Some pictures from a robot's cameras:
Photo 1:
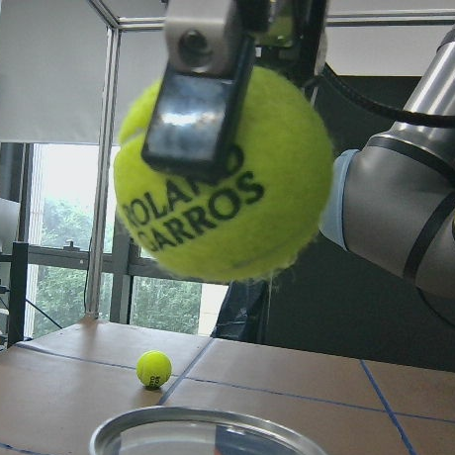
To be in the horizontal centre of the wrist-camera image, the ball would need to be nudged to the right.
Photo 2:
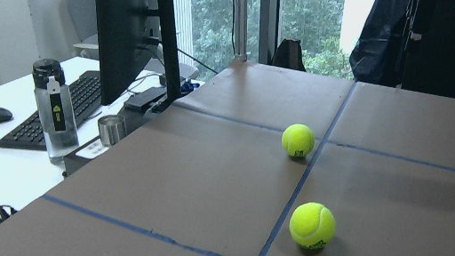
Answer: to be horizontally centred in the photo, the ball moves left.
